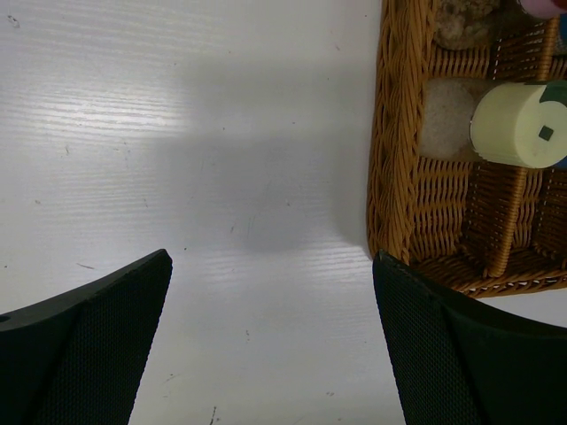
The distance between the lens and point (319, 336) is 33.6 centimeters.
Out of point (112, 320) and point (485, 256), the one further from the camera is point (485, 256).
Measured in 3D, the distance from point (183, 33) to point (413, 317) is 23.2 centimeters.
Along the camera's viewing axis, point (183, 33) is 23.6 centimeters out.
From the lens, point (413, 317) is about 9.9 centimeters away.
